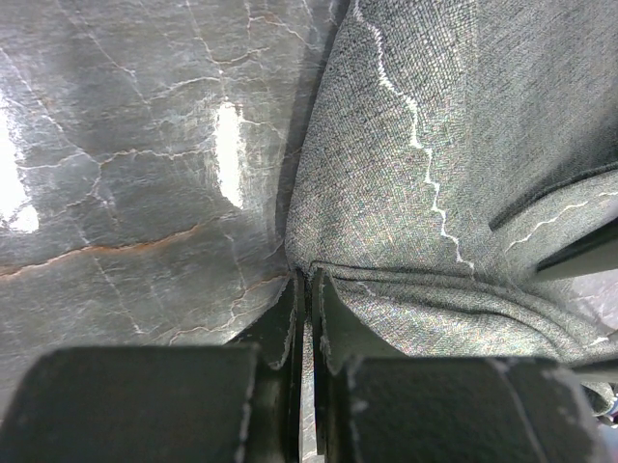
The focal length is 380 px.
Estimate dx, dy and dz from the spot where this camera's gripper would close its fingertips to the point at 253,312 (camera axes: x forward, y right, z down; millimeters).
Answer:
(1, -22, 13)

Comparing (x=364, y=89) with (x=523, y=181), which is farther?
(x=523, y=181)

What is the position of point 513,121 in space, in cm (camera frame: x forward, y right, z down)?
(18.2, 9.6, -5.4)

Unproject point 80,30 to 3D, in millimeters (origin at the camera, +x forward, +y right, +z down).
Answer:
(93, -58, -50)

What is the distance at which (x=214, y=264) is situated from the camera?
13.4cm

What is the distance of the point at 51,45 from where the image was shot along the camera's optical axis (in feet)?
0.299

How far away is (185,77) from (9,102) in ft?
0.141

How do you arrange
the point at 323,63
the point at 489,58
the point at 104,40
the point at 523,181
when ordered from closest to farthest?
the point at 104,40 < the point at 323,63 < the point at 489,58 < the point at 523,181

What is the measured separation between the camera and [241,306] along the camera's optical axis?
14.7 centimetres

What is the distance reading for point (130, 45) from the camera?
0.325 ft

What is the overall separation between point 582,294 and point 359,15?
12.00 inches

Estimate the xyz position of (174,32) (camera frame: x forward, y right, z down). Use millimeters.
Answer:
(103, -38, -55)

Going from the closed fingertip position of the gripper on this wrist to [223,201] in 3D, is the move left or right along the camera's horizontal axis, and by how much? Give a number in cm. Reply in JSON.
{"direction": "left", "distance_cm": 2.9}

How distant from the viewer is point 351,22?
0.122 m

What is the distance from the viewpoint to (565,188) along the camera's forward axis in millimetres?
214

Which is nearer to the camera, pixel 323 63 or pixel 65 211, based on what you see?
pixel 65 211

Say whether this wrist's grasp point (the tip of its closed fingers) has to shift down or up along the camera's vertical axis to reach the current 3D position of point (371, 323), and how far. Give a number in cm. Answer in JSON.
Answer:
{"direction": "down", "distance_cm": 1.8}

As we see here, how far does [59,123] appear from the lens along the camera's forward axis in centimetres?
9.7

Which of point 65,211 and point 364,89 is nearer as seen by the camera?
point 65,211

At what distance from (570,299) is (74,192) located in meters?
0.335

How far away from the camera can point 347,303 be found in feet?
0.491

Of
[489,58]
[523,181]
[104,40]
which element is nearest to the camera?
[104,40]

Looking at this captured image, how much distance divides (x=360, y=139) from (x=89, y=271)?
0.099m

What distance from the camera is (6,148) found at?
9.4cm

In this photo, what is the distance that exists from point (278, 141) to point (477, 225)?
116mm

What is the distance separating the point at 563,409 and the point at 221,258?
11.7cm

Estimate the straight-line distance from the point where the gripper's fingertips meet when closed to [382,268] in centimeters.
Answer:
3.7
